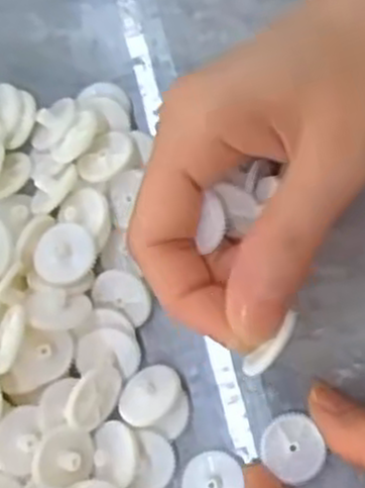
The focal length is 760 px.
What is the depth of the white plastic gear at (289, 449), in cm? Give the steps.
Edges: (293, 412), (293, 486)
Physical size ≈ 2.4 cm
Size in pixels = 486 − 412 = 74 px
Distance = focal length × physical size ÷ size in pixels = 760 × 2.4 ÷ 74 = 24.6 cm
